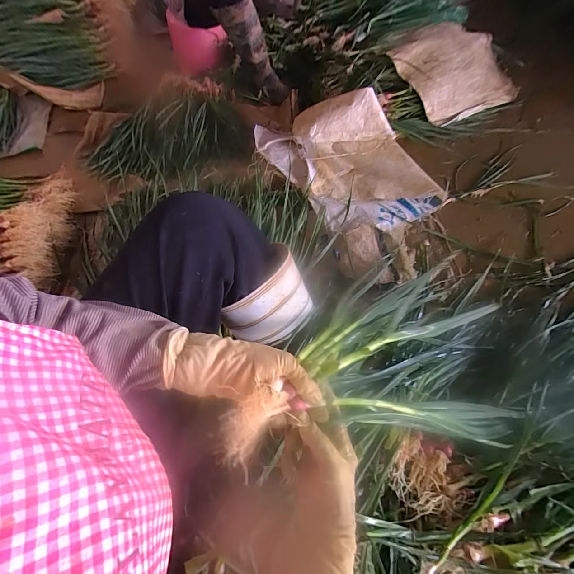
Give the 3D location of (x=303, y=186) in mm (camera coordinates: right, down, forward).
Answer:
(50, -298, 927)

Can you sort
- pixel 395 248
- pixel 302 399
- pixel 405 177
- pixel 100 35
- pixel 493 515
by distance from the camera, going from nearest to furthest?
pixel 302 399 < pixel 493 515 < pixel 395 248 < pixel 405 177 < pixel 100 35

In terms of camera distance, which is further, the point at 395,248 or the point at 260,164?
the point at 260,164

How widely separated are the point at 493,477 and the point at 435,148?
0.92m

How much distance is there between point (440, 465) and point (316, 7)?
1435mm

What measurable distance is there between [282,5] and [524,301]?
1.19 m

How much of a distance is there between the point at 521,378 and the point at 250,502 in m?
0.52

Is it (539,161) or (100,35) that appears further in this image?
(100,35)

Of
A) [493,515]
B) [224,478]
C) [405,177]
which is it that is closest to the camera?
[224,478]

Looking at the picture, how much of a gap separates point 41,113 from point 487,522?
6.740 feet

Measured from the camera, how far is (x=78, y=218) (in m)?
1.04

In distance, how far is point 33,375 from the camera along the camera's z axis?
0.20m

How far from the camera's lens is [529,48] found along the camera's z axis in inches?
43.44

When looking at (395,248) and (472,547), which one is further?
(395,248)

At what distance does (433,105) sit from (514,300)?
2.188ft

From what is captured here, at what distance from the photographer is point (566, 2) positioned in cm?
107.2

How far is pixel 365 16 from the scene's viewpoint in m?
1.00

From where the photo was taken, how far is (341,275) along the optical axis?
80.3cm

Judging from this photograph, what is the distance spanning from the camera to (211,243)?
0.38 meters

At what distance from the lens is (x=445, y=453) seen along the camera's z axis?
49.4cm

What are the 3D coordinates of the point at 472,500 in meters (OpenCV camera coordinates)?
(0.276, 0.318, 0.467)

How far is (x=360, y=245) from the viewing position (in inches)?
32.29

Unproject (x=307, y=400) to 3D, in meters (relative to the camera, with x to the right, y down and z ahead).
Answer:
(0.022, 0.124, 0.342)
